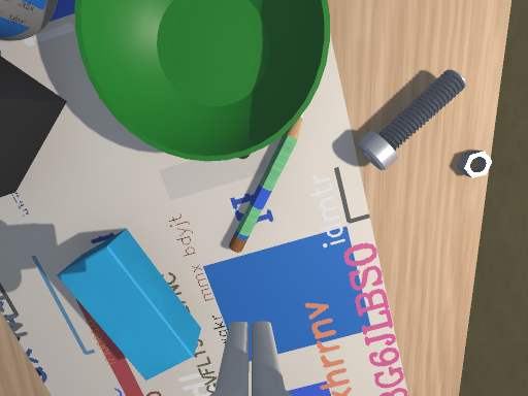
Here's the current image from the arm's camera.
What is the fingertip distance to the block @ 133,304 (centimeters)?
13.4

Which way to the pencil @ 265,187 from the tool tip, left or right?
right

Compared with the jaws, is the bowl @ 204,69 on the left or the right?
left

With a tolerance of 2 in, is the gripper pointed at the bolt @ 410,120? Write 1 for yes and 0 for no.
0

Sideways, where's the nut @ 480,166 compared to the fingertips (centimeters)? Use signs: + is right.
15.8

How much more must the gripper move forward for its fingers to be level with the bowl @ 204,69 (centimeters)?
12.4

